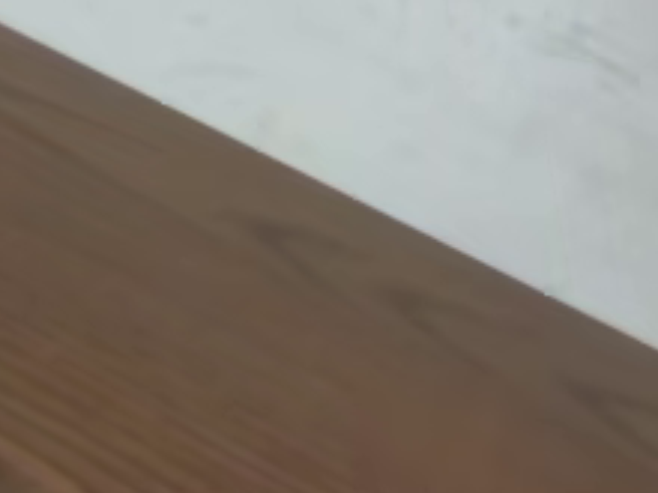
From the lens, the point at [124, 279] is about 0.435 m away.
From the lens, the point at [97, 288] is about 0.421 m away.
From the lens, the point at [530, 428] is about 0.502 m away.
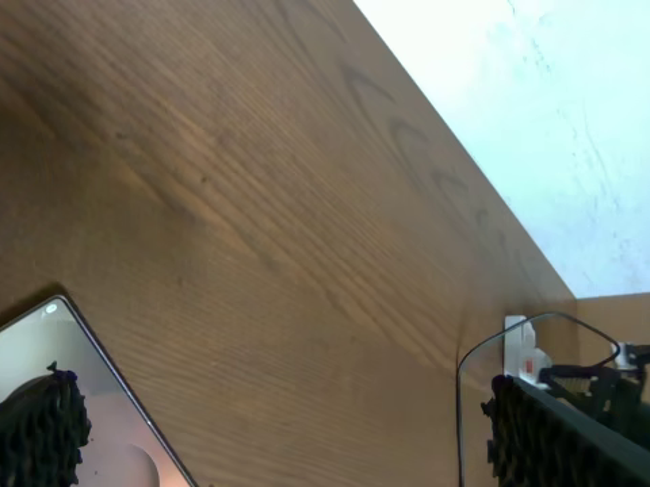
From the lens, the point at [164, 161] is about 0.288 m away.
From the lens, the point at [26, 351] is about 0.205 m away.
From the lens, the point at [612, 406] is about 0.551 m away.
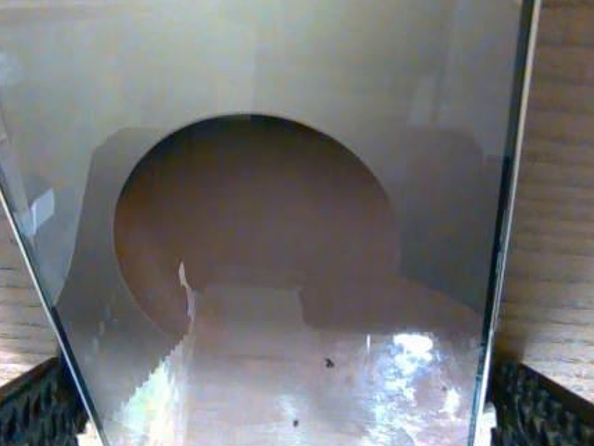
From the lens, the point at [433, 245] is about 0.075 m away.
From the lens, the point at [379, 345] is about 0.084 m away.
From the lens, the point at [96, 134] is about 0.068 m away.
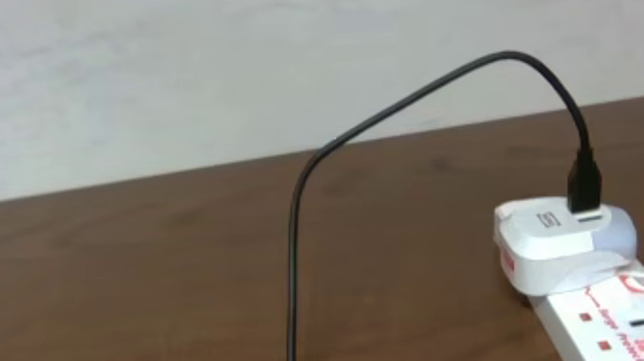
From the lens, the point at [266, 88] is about 0.603 m away.
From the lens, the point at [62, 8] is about 0.565 m away.
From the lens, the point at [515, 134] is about 0.580 m away.
